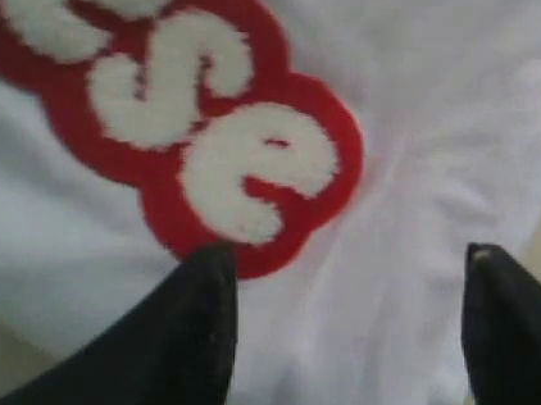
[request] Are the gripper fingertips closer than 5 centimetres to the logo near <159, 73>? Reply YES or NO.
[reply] NO
